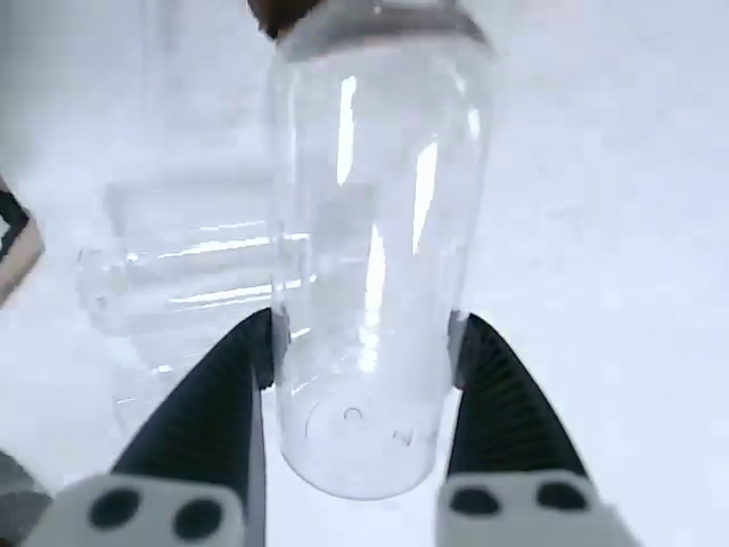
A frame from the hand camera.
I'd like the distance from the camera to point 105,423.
~27.5 centimetres
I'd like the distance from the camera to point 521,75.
~21.3 centimetres
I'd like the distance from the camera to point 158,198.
~22.0 centimetres
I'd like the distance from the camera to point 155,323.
~24.8 centimetres
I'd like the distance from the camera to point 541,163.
~22.9 centimetres
